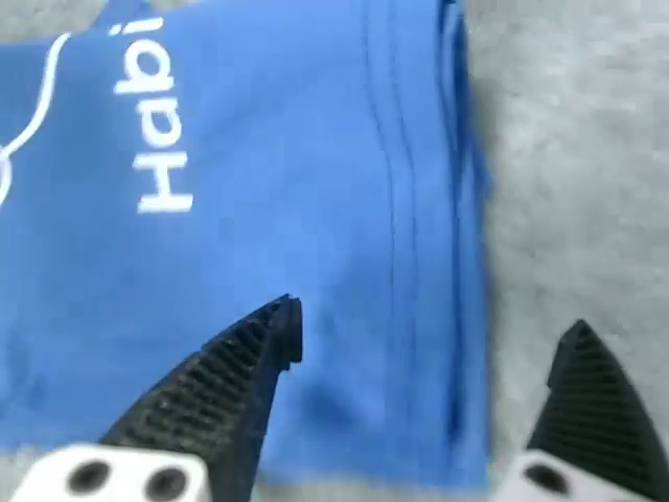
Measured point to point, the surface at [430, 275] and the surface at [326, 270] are 1.3 in apart.
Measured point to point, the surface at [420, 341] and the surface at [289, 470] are 2.6 in apart.
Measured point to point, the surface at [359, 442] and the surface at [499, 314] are 2.5 in apart.
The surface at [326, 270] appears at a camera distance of 6.1 in.
